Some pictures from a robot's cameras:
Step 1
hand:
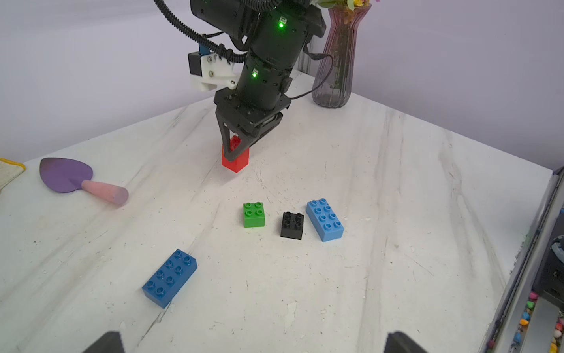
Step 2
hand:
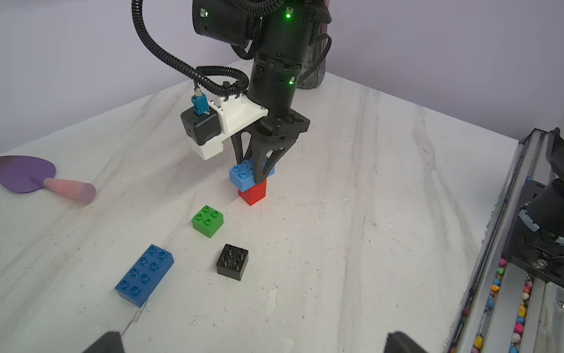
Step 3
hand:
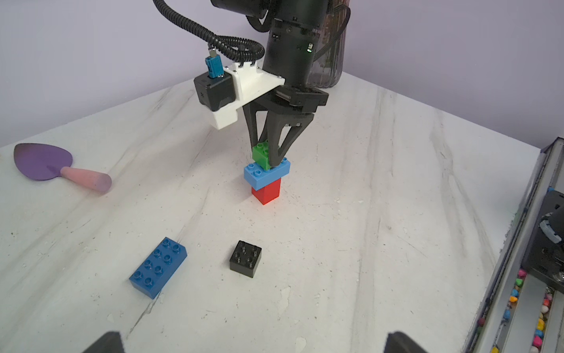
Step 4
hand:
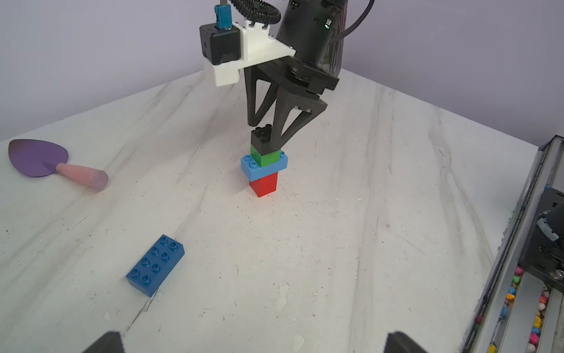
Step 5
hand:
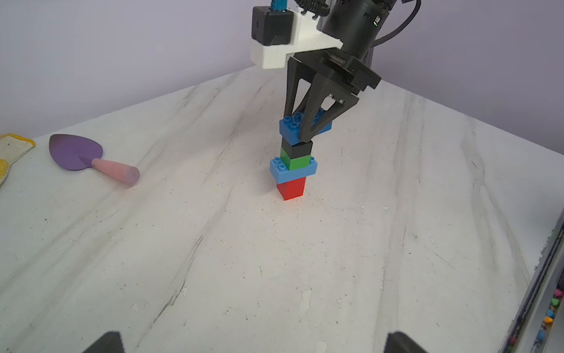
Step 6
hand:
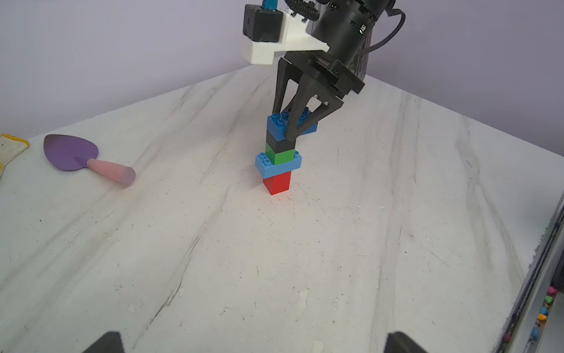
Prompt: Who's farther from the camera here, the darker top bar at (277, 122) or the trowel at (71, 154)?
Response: trowel

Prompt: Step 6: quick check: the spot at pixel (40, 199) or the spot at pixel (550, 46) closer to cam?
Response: spot at pixel (40, 199)

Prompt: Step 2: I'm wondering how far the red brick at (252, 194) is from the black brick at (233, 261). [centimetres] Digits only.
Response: 11.1

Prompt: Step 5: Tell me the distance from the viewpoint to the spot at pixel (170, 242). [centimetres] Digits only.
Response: 34.7

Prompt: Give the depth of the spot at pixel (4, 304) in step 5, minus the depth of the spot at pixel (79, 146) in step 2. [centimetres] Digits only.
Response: -21.8

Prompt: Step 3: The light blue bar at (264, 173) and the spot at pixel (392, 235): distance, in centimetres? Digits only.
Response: 20.6

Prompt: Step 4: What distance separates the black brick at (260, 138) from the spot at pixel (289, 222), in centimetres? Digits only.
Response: 12.2

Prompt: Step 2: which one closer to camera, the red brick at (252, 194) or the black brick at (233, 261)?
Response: black brick

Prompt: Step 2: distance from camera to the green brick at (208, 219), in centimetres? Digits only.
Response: 36.5

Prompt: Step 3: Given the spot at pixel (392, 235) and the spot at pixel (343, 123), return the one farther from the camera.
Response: spot at pixel (343, 123)

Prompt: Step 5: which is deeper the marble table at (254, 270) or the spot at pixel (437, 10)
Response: spot at pixel (437, 10)

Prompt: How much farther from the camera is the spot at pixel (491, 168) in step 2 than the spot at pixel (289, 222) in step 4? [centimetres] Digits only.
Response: 15.1

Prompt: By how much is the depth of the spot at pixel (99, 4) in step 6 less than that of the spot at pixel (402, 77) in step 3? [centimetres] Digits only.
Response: 29.0

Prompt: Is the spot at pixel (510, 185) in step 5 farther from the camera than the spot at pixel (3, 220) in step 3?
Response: Yes

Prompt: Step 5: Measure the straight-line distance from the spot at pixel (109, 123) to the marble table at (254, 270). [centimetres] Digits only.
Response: 43.4

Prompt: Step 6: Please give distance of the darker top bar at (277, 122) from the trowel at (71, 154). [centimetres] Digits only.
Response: 36.7

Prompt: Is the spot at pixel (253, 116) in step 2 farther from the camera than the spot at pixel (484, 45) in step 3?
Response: No

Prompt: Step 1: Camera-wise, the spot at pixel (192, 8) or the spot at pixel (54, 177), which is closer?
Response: spot at pixel (192, 8)

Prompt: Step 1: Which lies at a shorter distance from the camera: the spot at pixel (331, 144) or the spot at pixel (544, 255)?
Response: spot at pixel (544, 255)

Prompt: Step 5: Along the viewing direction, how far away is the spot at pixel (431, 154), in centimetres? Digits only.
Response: 55.1

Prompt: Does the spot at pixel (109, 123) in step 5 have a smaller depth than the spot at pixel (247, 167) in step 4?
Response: No

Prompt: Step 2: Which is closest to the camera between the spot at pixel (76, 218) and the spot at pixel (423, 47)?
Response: spot at pixel (76, 218)

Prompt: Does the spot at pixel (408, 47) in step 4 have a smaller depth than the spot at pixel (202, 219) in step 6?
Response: No

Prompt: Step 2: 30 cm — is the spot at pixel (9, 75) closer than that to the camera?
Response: No

